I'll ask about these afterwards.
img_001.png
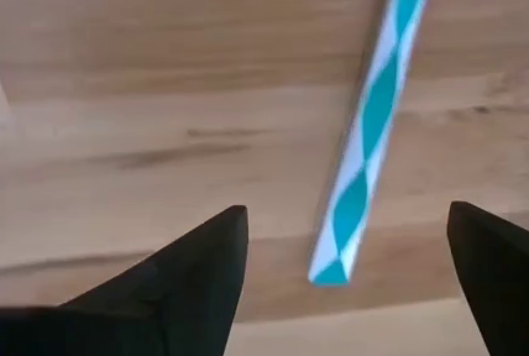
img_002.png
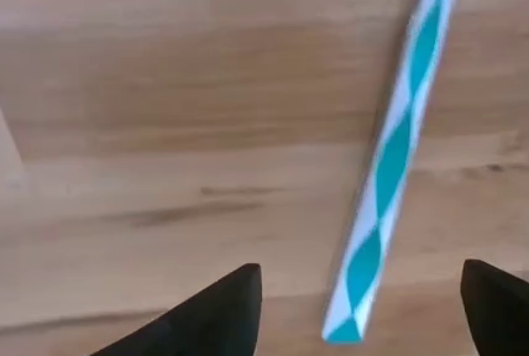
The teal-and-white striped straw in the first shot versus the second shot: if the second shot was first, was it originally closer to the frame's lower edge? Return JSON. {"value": "yes"}
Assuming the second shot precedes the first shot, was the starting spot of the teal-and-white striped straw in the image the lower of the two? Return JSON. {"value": "yes"}
